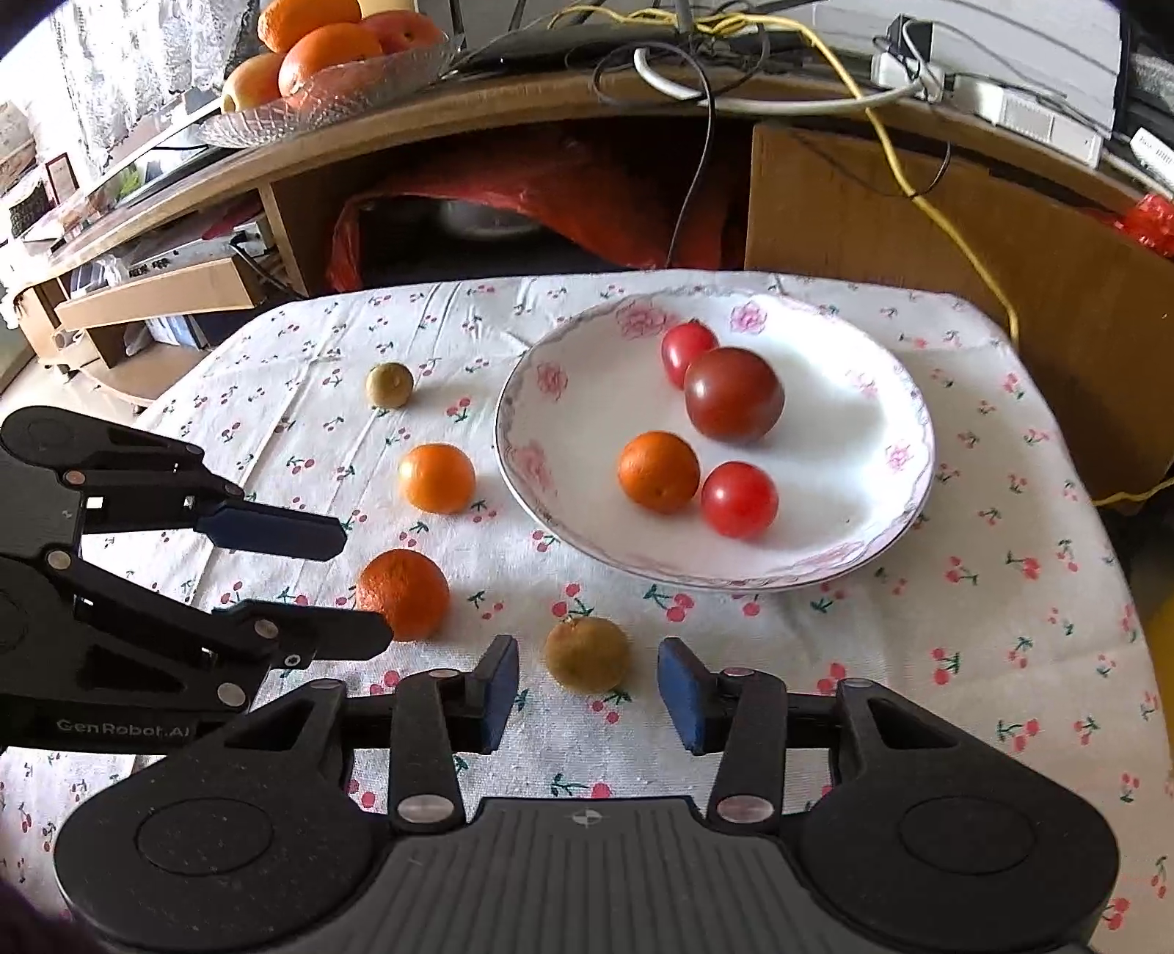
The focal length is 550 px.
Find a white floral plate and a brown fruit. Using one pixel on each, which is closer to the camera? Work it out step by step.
White floral plate: pixel (845, 455), depth ≈ 20.5 cm
Brown fruit: pixel (585, 654), depth ≈ 15.9 cm
Depths: 15.9 < 20.5
Answer: brown fruit
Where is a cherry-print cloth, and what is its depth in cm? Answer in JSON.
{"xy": [996, 614], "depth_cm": 15.9}
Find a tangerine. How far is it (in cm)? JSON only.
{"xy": [401, 584], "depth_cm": 17.2}
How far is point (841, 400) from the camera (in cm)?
22.1
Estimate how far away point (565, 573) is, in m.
0.199
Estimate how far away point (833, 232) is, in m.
0.280
